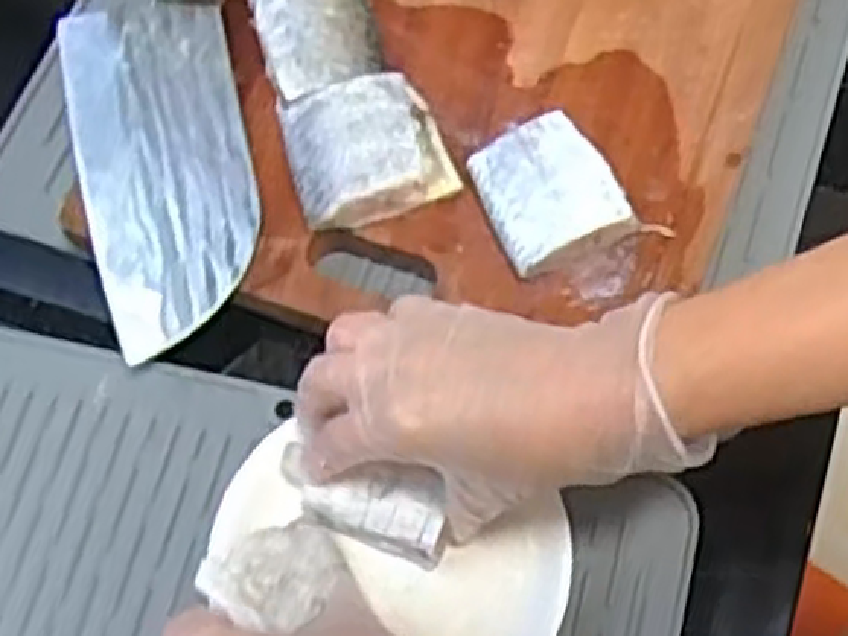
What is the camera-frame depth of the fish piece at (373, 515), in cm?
51.9
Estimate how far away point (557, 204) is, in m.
0.557
